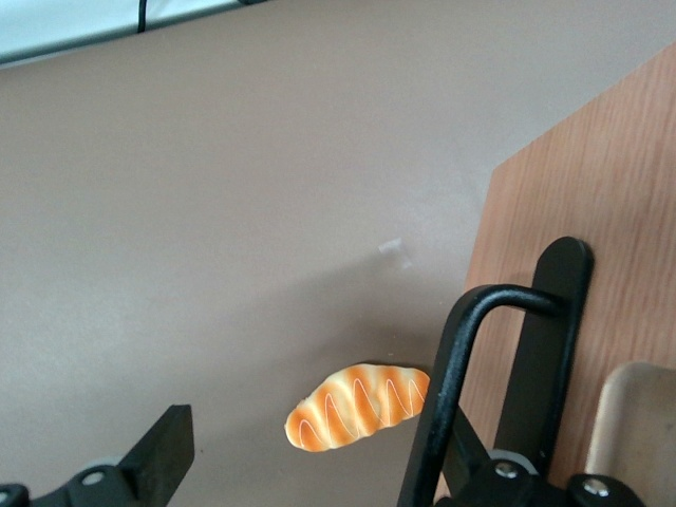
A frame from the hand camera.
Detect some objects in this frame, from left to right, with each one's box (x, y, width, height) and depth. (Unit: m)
orange bread toy: [285, 364, 144, 88], 0.348 m
wooden board: [462, 44, 214, 442], 0.142 m

